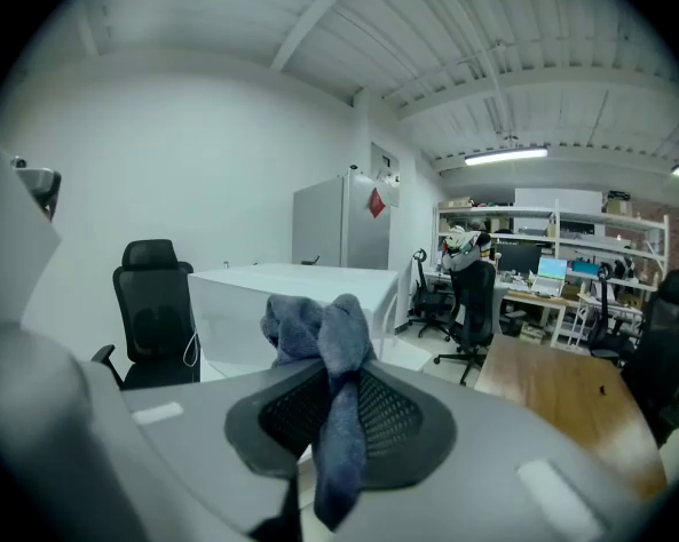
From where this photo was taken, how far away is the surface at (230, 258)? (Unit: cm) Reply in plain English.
From the viewpoint of this photo, the surface at (230, 258) is 111 cm away.
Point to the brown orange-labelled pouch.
I can't find the brown orange-labelled pouch in this picture.
